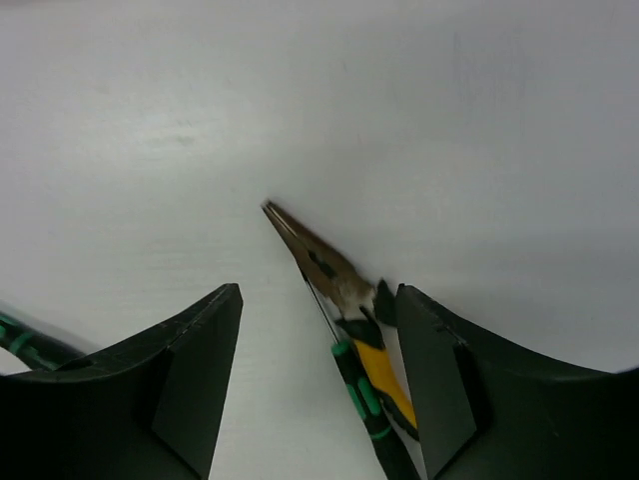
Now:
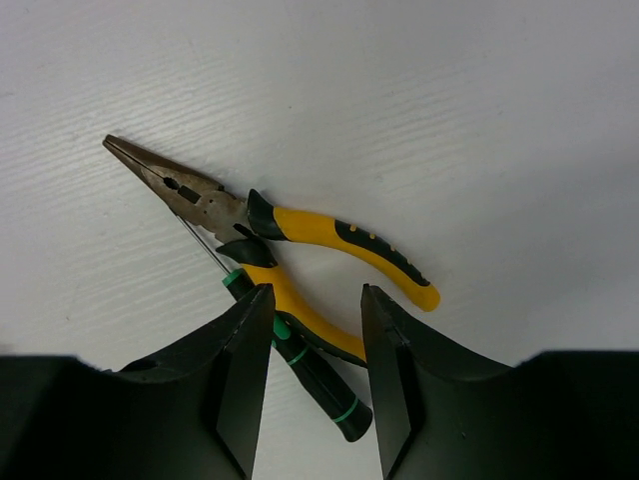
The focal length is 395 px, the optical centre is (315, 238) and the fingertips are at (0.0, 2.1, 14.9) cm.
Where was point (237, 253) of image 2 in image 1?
[351, 328]
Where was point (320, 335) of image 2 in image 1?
[403, 413]
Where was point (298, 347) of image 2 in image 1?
[383, 423]
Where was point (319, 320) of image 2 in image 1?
[402, 397]
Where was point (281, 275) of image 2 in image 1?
[387, 358]
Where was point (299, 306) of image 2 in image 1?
[395, 387]
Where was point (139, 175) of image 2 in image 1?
[288, 243]
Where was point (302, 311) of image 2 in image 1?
[396, 393]
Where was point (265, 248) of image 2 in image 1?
[378, 331]
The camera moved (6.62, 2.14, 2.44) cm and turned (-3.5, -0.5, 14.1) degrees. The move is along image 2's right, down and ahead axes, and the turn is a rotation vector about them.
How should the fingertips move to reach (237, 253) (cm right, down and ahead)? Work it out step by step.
Same point in image 1: (351, 328)
Lens distortion: small
Corrected for the turn = (351, 328) rotated by (3.5, 0.5, -14.1) degrees = (372, 292)
Disparity in x = 372 − 237 = 135 px
Pixels from centre = 372 − 315 = 57 px
Depth = (focal length × move right − pixels from centre × move ahead) ÷ disparity = (395 × 6.62 − 57 × 2.44) ÷ 135 = (2614.9 − 139.08) ÷ 135 = 2475.82 ÷ 135 = 18.3 cm
Right of the camera = (x − centre x) × depth ÷ focal length = (237 − 315) × 18.3 ÷ 395 = -3.6 cm
Down from the camera = (y − centre y) × depth ÷ focal length = (253 − 238) × 18.3 ÷ 395 = 0.7 cm
Offset = (right, down, depth) − fingertips = (-3.6, 0.7, 18.3) − (0.0, 2.1, 14.9) = (-3.6, -1.4, 3.4) cm
Between the fingers? no
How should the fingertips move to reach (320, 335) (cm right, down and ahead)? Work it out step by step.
Same point in image 1: (403, 413)
Lens distortion: small
Corrected for the turn = (403, 413) rotated by (3.5, 0.5, -14.1) degrees = (441, 359)
Disparity in x = 441 − 320 = 121 px
Pixels from centre = 441 − 315 = 126 px
Depth = (focal length × move right − pixels from centre × move ahead) ÷ disparity = (395 × 6.62 − 126 × 2.44) ÷ 121 = (2614.9 − 307.44) ÷ 121 = 2307.46 ÷ 121 = 19.1 cm
Right of the camera = (x − centre x) × depth ÷ focal length = (320 − 315) × 19.1 ÷ 395 = 0.2 cm
Down from the camera = (y − centre y) × depth ÷ focal length = (335 − 238) × 19.1 ÷ 395 = 4.7 cm
Offset = (right, down, depth) − fingertips = (0.2, 4.7, 19.1) − (0.0, 2.1, 14.9) = (0.2, 2.6, 4.2) cm
Between the fingers? no
